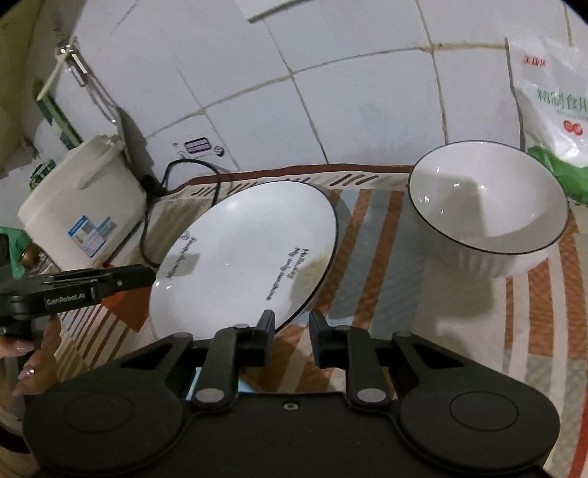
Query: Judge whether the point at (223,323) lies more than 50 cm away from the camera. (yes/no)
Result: No
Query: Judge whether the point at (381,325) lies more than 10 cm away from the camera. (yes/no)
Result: Yes
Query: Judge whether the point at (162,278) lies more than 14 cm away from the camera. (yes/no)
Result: Yes
